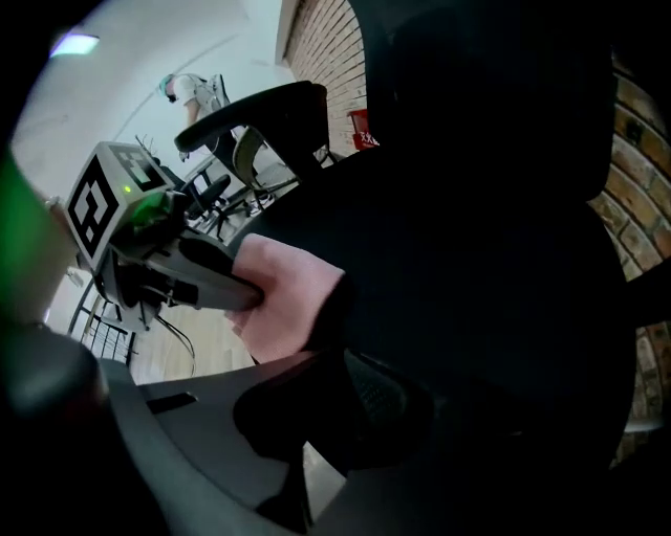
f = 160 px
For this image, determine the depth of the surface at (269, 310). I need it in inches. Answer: Its depth is about 5.7 in.
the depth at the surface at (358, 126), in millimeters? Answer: I'd say 562 mm.
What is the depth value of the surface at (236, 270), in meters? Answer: It's roughly 0.137 m from the lens.
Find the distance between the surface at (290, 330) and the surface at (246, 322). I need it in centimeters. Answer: roughly 4.9 cm
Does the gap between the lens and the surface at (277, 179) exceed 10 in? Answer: Yes
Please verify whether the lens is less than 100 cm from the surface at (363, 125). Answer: Yes
